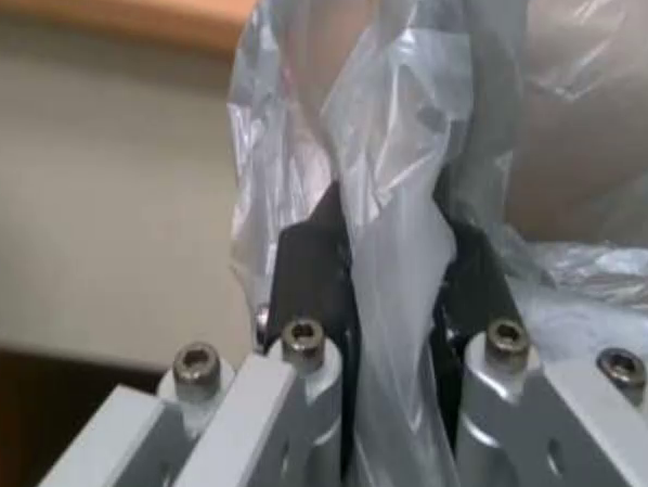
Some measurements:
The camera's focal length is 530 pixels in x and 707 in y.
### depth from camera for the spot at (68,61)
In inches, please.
9.9 in

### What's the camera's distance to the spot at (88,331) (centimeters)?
29.9 cm

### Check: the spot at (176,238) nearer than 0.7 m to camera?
Yes

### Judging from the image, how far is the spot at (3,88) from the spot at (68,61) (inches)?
1.4 in

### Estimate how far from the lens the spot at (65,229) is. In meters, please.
0.281 m

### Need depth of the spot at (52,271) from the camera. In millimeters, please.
289 mm

